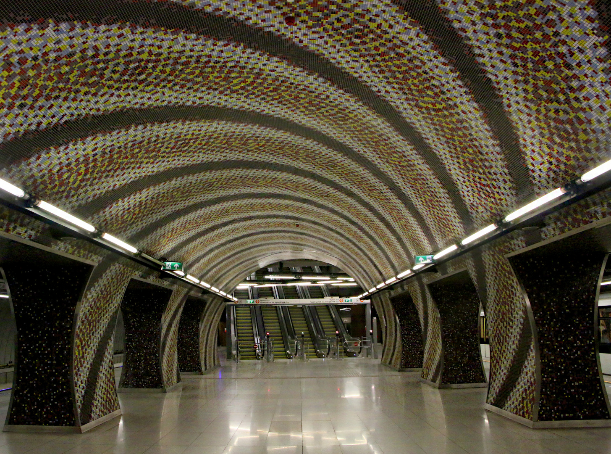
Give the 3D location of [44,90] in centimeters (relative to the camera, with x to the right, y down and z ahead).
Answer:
(-252, -132, 473)

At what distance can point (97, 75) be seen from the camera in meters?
4.91

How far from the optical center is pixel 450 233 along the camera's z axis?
9.05m

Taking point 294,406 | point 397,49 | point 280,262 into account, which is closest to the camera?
point 397,49

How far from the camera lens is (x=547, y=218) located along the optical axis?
243 inches

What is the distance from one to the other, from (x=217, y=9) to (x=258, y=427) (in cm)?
619

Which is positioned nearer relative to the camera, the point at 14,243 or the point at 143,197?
the point at 14,243

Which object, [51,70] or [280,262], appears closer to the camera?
[51,70]

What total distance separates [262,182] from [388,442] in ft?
18.5

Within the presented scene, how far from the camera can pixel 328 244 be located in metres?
17.8

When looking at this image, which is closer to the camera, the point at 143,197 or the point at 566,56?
the point at 566,56

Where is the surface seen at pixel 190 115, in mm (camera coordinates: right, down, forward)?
(-1512, -1455, 6414)

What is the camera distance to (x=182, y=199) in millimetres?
9492

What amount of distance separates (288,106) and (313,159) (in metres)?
2.14

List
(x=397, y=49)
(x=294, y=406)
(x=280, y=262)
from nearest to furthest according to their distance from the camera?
1. (x=397, y=49)
2. (x=294, y=406)
3. (x=280, y=262)

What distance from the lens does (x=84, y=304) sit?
26.8 feet

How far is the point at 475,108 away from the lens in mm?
5398

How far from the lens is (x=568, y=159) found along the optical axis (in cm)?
511

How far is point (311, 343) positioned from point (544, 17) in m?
25.8

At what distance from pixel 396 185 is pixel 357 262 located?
9.92 m

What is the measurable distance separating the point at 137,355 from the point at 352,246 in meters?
7.28

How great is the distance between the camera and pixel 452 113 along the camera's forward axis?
569 centimetres

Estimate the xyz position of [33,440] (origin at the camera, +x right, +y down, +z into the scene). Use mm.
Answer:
(-3914, 3076, 7055)
